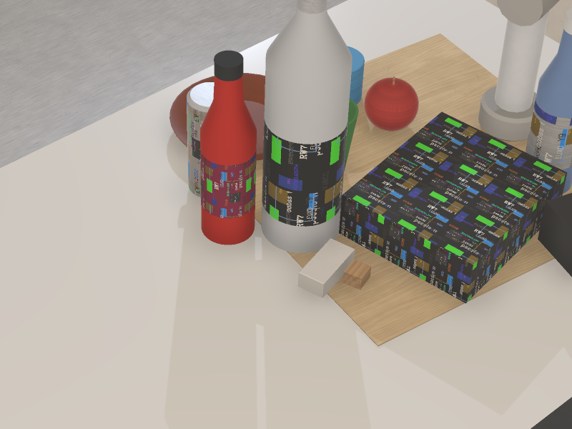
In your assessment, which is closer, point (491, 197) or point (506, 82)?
point (491, 197)

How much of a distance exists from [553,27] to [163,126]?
681 millimetres

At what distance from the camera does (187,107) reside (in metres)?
1.528

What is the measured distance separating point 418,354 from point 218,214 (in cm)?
26.8

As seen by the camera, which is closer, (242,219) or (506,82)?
(242,219)

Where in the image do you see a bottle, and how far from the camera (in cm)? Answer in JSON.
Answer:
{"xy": [228, 157], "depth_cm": 146.3}

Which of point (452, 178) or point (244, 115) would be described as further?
point (452, 178)

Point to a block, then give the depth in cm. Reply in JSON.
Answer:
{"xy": [357, 274], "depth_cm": 149.3}

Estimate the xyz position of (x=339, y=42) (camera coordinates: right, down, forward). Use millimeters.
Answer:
(53, -172, 1393)

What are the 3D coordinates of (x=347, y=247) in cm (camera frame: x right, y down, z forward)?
(6.6, 3.6, 151.5)

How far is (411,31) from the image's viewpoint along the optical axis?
1.866 meters

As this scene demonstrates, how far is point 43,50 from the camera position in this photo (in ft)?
10.169

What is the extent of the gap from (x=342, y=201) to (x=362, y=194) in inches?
0.95

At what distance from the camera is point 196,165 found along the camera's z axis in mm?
1567

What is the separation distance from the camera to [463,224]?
1495 millimetres

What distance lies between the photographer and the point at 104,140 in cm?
167.6

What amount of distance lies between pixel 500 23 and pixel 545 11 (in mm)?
319

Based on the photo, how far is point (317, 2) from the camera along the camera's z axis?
4.445 feet

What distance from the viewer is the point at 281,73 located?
1390 mm
